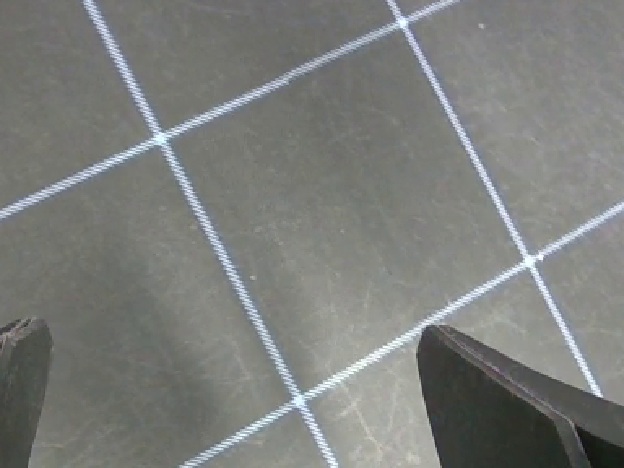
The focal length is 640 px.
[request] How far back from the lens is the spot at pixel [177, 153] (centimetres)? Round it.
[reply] The camera is 23 centimetres from the spot at pixel [177, 153].
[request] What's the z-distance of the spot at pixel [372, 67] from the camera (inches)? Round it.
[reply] It's 10 inches away.
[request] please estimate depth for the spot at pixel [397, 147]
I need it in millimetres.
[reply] Roughly 254 millimetres from the viewpoint.
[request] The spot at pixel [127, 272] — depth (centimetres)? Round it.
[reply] 22 centimetres.
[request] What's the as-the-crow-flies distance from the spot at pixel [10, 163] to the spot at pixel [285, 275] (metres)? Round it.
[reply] Straight line: 0.11 metres.
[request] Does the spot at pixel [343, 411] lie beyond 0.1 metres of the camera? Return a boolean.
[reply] True
